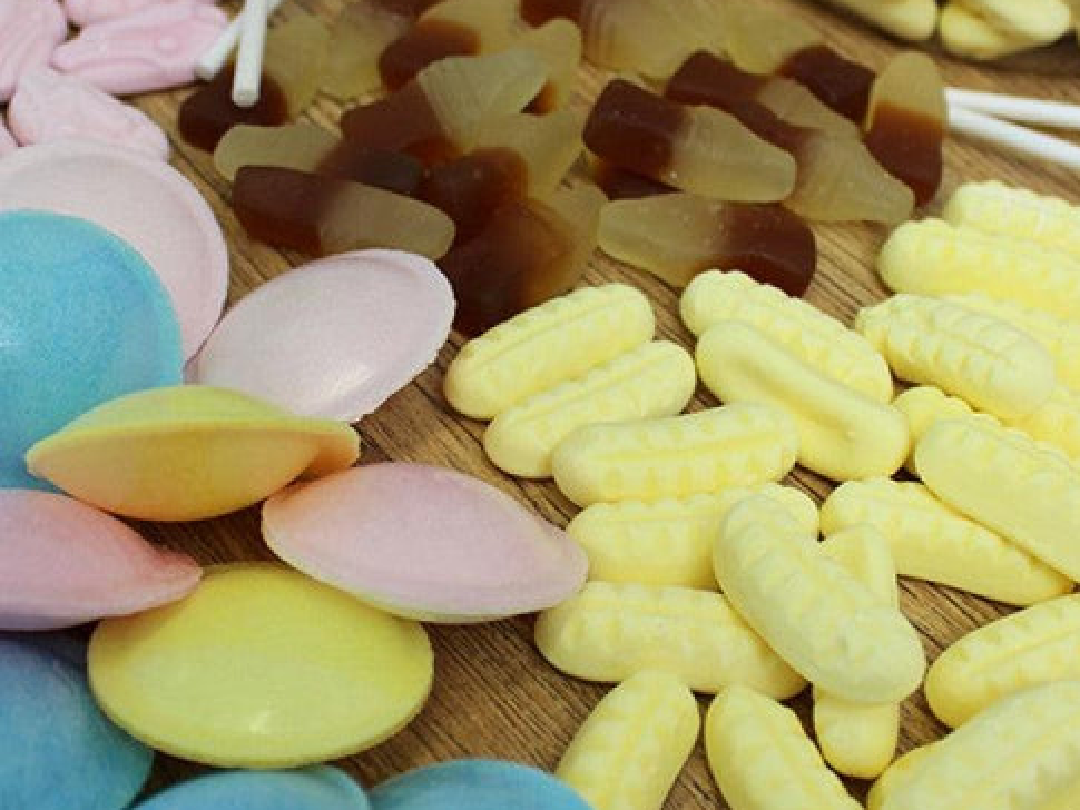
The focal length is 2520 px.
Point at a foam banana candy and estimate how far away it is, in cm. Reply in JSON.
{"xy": [660, 639], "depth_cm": 29.7}
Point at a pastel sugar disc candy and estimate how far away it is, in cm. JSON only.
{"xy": [259, 668], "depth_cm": 27.8}
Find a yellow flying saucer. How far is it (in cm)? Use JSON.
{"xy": [185, 452], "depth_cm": 28.3}
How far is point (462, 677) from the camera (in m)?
0.30
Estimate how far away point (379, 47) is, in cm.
37.5
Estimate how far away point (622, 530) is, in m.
0.31
